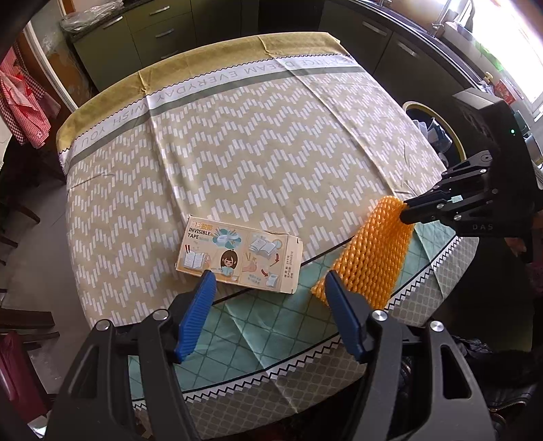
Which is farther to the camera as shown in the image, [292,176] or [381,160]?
[381,160]

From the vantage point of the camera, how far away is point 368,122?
0.275m

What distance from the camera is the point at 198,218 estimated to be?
0.644 ft

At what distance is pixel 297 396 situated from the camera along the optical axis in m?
0.160

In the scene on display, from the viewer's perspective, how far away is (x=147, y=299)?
0.592ft

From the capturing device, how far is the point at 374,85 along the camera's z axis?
0.315 m

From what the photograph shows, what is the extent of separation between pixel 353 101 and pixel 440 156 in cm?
34.3

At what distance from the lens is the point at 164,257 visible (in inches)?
7.69

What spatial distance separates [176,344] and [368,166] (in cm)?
27.3

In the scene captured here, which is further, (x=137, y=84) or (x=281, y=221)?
(x=137, y=84)

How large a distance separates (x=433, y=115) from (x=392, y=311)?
544mm

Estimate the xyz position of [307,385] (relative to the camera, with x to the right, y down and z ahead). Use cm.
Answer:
(3.8, 17.1, 16.6)

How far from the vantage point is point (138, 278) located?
18.6 cm

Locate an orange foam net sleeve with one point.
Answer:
[374,251]

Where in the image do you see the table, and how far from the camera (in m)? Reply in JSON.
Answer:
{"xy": [272, 153], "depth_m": 0.241}

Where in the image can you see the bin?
[452, 132]

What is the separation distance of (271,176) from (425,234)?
0.216 meters

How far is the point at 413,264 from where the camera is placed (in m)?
0.213

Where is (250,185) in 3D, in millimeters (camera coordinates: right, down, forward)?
(-23, -38, 226)

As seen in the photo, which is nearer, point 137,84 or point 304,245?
point 304,245
